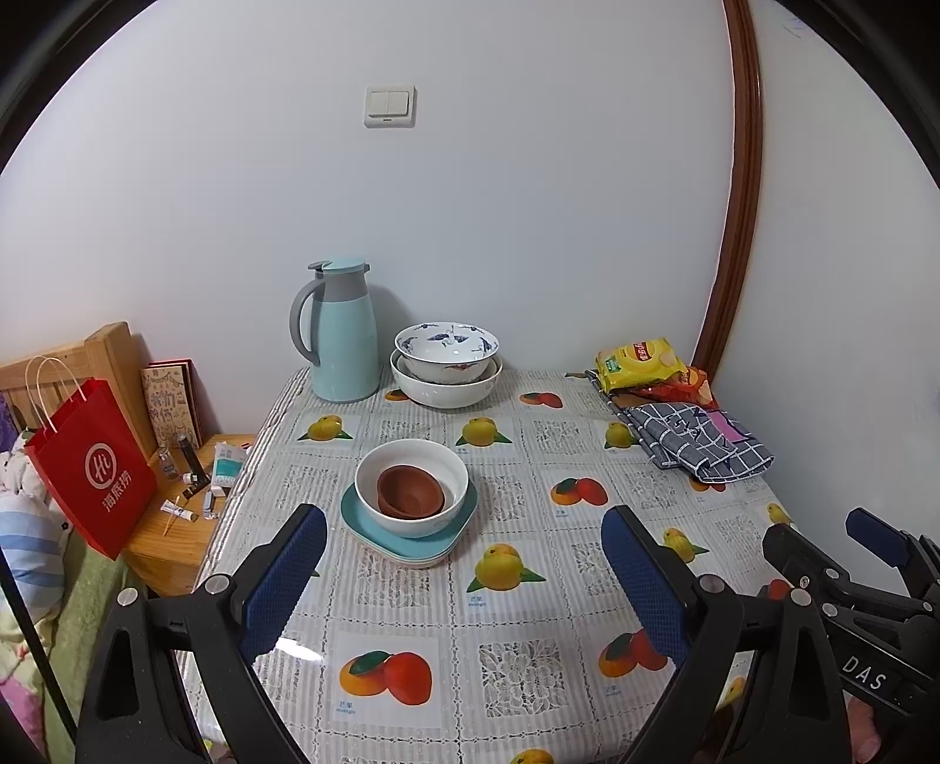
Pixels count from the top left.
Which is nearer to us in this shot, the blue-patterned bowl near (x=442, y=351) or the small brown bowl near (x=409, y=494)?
The small brown bowl.
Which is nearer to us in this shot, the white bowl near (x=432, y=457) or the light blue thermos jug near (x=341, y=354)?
The white bowl.
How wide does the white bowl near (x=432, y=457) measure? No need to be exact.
5 in.
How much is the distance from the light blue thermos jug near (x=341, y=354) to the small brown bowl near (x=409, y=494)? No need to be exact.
11 in.
